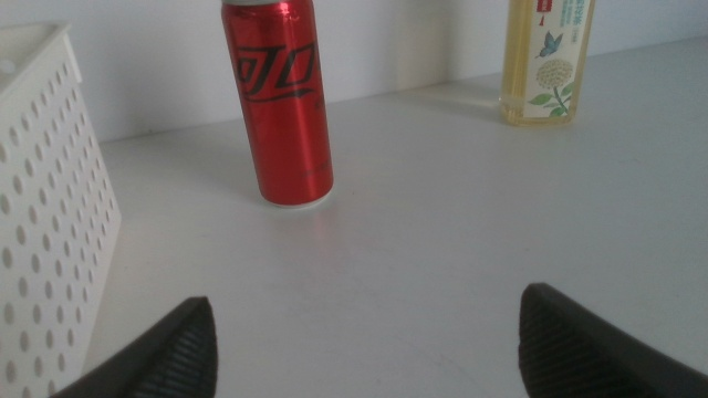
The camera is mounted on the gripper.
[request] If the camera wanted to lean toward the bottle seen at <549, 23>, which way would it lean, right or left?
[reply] right
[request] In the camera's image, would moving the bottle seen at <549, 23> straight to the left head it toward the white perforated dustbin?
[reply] yes
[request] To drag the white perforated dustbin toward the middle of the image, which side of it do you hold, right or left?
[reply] right
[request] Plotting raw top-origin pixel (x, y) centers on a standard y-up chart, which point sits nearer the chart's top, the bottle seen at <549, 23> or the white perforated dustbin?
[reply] the white perforated dustbin
